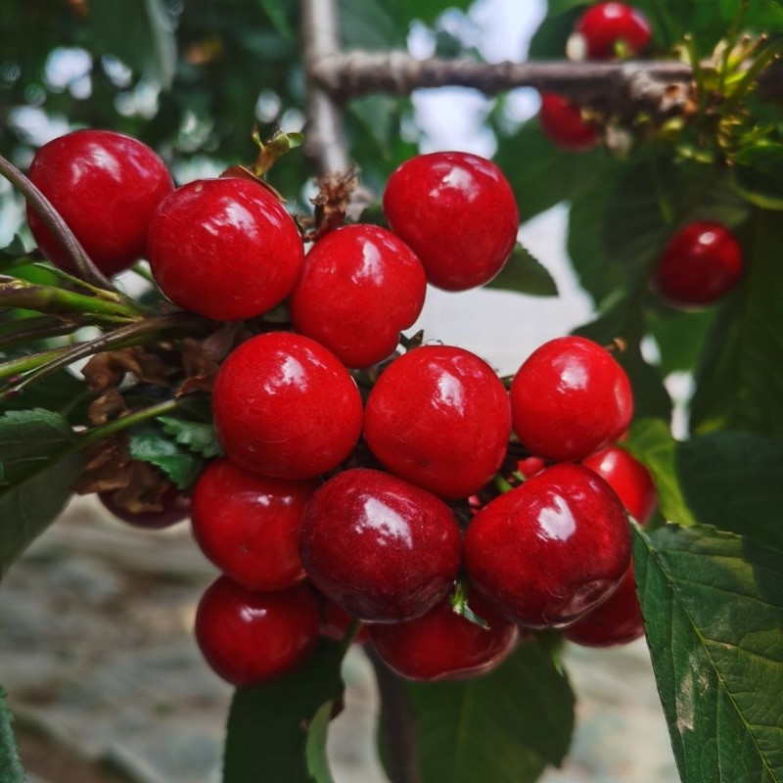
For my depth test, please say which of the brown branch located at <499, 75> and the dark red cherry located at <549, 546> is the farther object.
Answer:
brown branch
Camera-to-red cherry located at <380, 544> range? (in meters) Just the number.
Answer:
0.188
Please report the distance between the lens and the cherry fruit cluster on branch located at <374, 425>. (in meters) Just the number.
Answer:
0.196
